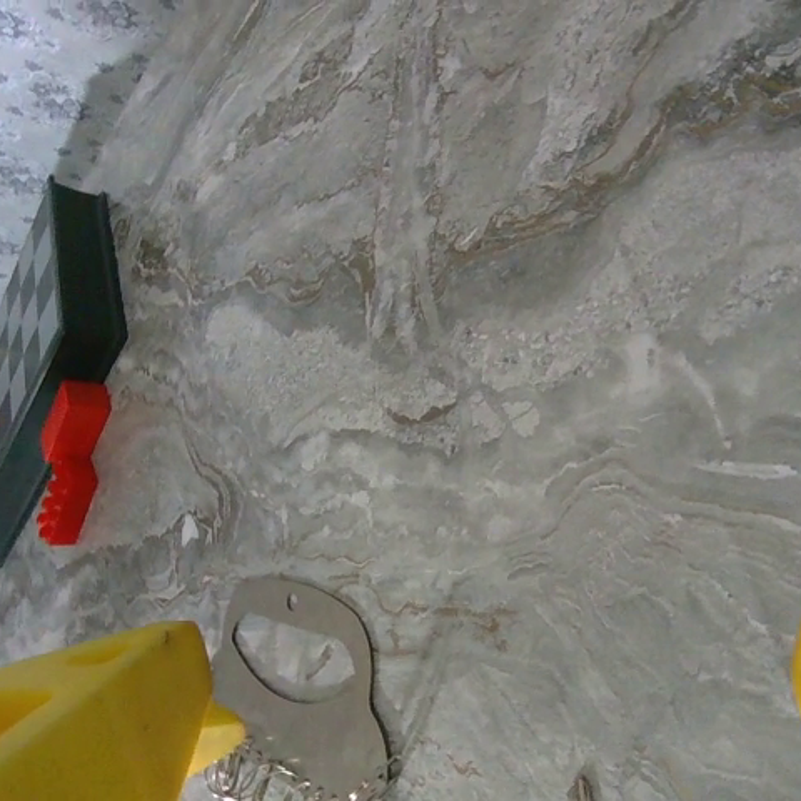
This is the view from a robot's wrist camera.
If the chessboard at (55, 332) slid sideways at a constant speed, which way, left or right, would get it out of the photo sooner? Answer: left
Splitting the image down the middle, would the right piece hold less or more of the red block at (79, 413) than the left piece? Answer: less
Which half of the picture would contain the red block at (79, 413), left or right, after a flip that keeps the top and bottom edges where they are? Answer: right
